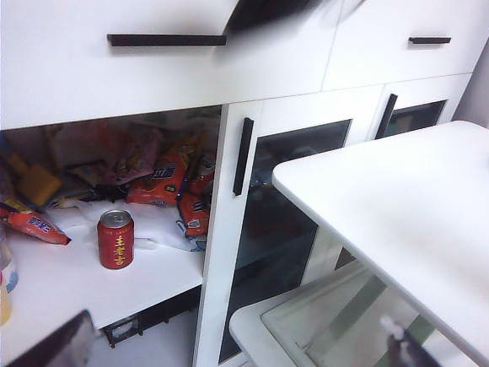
**Question:** Need depth of the can from the camera.
[A] 43.4cm [B] 73.8cm
**Answer:** B

**Question:** What's the physical length of the can?
[A] 8.0cm [B] 18.4cm [C] 12.1cm
**Answer:** C

